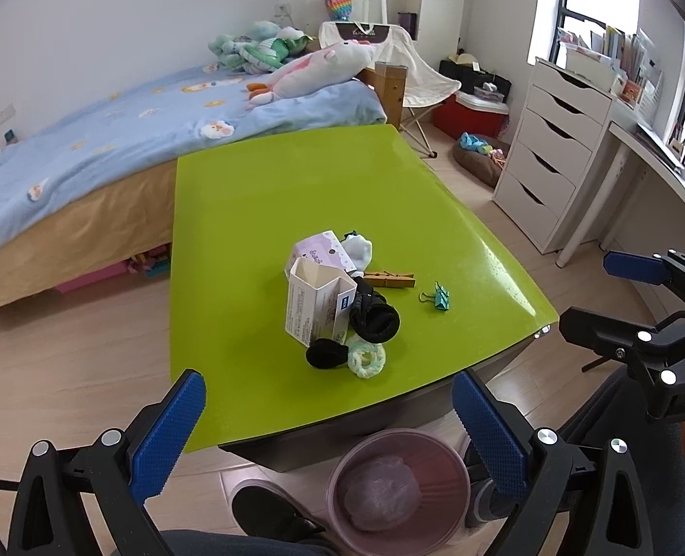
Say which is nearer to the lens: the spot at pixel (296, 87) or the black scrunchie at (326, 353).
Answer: The black scrunchie at (326, 353).
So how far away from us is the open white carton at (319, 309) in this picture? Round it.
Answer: 0.24m.
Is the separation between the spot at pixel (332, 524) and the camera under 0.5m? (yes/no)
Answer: Yes.
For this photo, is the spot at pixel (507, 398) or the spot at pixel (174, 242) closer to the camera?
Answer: The spot at pixel (174, 242).
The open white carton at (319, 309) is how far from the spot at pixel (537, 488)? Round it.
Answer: 0.21m.
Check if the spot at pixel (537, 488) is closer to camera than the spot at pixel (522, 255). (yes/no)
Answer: Yes.
